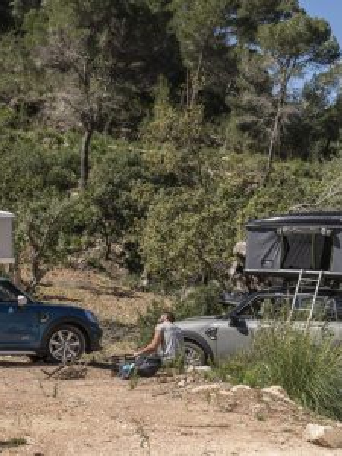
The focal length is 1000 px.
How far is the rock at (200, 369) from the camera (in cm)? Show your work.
Opposite edges: (187, 369), (211, 368)
Real size ~ 33.7 cm
Apparent size = sqrt((211 - 187)**2 + (369 - 368)**2) = 24 px
Distance = focal length * real size / apparent size = 1000 * 33.7 / 24 = 1404.2 cm
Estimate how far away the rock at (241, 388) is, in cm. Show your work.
Opposite edges: (229, 389), (252, 388)
Real size ~ 26.4 cm
Apparent size = sqrt((252 - 229)**2 + (389 - 388)**2) = 23 px
Distance = focal length * real size / apparent size = 1000 * 26.4 / 23 = 1147.8 cm
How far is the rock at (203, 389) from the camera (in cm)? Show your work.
Opposite edges: (189, 391), (220, 386)
Real size ~ 38.8 cm
Apparent size = sqrt((220 - 189)**2 + (391 - 386)**2) = 31 px
Distance = focal length * real size / apparent size = 1000 * 38.8 / 31 = 1251.6 cm
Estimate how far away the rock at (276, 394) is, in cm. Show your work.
Opposite edges: (261, 390), (289, 395)
Real size ~ 33.6 cm
Apparent size = sqrt((289 - 261)**2 + (395 - 390)**2) = 28 px
Distance = focal length * real size / apparent size = 1000 * 33.6 / 28 = 1200.0 cm
